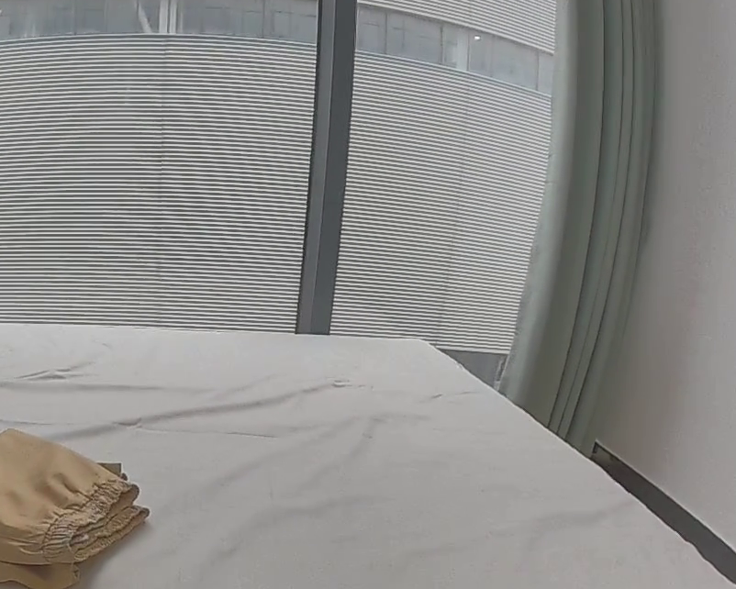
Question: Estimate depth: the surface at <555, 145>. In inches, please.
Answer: 62.5 in

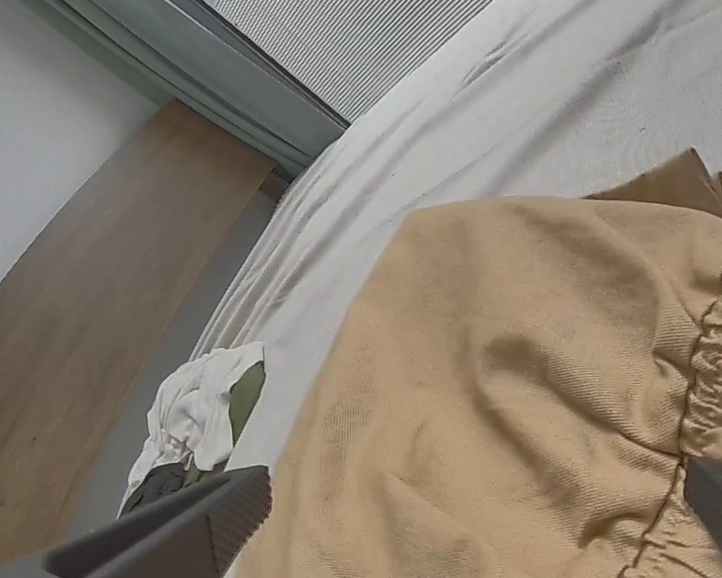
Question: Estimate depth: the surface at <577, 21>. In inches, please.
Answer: 13.0 in

